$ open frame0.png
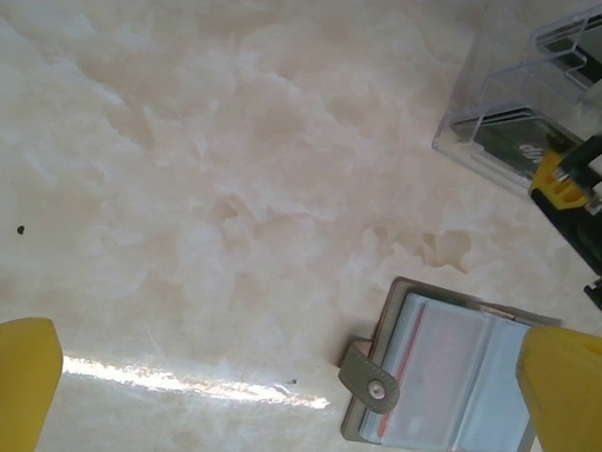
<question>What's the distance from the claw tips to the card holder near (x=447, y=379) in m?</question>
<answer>The gap from the gripper tips to the card holder near (x=447, y=379) is around 0.248 m.</answer>
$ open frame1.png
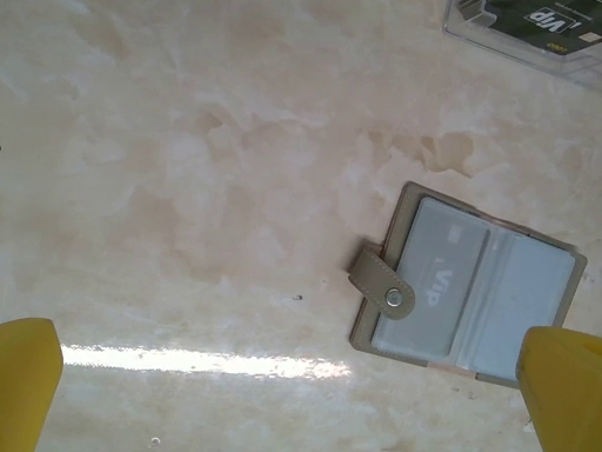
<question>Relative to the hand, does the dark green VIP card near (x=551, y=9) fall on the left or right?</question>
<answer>To reach the dark green VIP card near (x=551, y=9), the hand has to go right.</answer>
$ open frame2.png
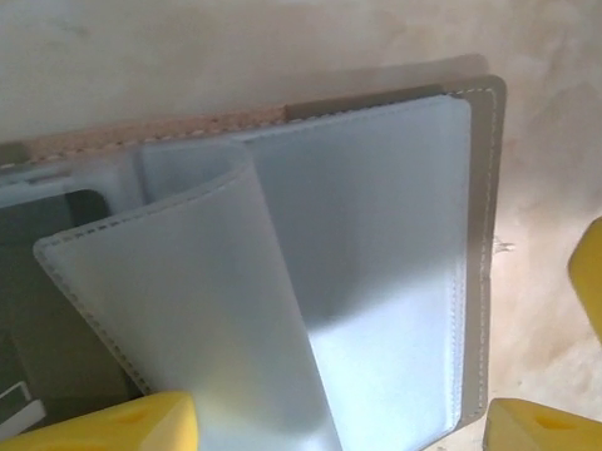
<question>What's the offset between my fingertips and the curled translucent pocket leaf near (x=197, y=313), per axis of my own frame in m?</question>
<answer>For the jaws to reach the curled translucent pocket leaf near (x=197, y=313), they need to travel 0.026 m left, 0.022 m up and 0.003 m forward.</answer>
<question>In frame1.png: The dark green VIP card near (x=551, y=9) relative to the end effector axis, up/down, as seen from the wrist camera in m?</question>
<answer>The TCP, moving up or down in the tool frame to center on the dark green VIP card near (x=551, y=9), needs to go 0.044 m up.</answer>
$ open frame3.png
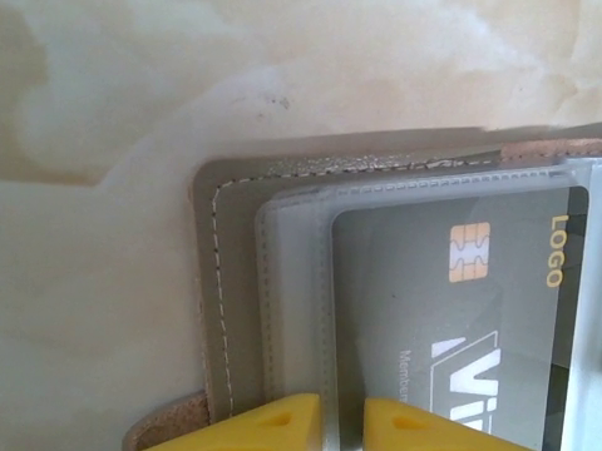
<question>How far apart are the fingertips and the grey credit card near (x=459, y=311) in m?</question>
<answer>The distance separating the grey credit card near (x=459, y=311) from the fingertips is 0.031 m.</answer>
